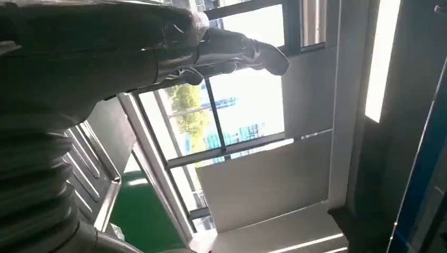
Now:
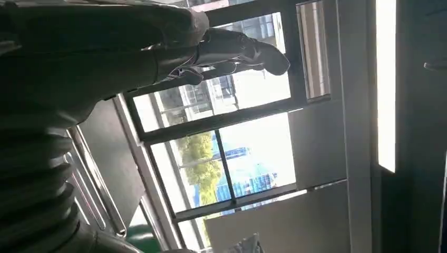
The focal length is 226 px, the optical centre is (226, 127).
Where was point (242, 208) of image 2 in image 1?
[231, 156]
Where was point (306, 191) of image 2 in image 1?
[293, 140]
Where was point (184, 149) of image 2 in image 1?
[174, 98]
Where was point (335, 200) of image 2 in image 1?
[319, 148]
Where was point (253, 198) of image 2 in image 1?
[242, 146]
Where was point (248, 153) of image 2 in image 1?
[237, 102]
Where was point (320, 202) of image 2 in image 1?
[305, 150]
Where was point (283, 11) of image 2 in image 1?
out of view
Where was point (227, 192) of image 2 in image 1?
[217, 140]
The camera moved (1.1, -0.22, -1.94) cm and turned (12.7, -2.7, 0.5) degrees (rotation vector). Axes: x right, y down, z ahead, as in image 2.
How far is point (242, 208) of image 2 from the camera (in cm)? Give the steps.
In image 1: (231, 156)
Lens distortion: small
Corrected for the turn = (231, 156) rotated by (-12.7, 2.7, -0.5) degrees = (243, 209)
Parallax in x = 243 - 242 = 1 px, too small to triangulate
Depth ≈ 297.5 cm
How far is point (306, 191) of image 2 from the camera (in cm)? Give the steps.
In image 1: (293, 140)
Lens distortion: small
Corrected for the turn = (293, 140) rotated by (-12.7, 2.7, -0.5) degrees = (308, 192)
Parallax in x = 308 - 306 = 2 px, too small to triangulate
Depth ≈ 294.5 cm
